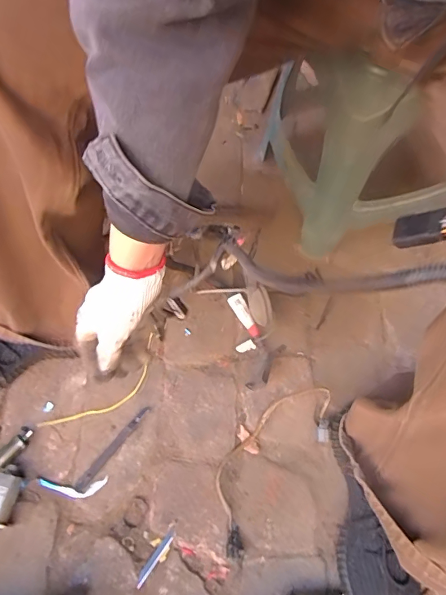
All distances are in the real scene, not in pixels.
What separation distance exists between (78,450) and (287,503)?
0.31 meters

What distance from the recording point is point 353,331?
70.6cm

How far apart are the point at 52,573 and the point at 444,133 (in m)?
0.68

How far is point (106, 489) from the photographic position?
1.948ft

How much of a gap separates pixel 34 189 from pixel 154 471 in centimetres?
41.1

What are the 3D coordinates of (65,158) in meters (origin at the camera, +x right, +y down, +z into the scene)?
(-0.154, -0.136, 0.415)

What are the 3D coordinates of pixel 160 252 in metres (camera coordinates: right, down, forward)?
(-0.063, -0.046, 0.429)

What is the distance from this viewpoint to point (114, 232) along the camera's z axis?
1.336 ft

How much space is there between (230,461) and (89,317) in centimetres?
31.0

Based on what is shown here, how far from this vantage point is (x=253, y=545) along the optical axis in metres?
0.56

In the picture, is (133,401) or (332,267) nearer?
(133,401)

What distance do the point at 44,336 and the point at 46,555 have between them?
286mm

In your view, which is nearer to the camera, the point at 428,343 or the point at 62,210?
the point at 428,343

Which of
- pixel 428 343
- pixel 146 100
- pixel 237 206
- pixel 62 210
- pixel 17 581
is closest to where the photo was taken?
pixel 146 100

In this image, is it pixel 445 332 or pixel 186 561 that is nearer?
pixel 445 332

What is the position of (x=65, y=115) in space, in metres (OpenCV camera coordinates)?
(-0.153, -0.177, 0.414)

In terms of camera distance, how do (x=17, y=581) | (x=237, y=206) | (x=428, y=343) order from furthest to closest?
(x=237, y=206) → (x=17, y=581) → (x=428, y=343)

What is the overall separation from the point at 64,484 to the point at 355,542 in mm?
393

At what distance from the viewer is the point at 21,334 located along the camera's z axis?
0.56m

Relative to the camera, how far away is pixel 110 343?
44.7 centimetres

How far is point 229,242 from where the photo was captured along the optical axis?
16.23 inches

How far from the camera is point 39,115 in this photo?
0.39 meters

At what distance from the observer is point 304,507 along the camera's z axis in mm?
580
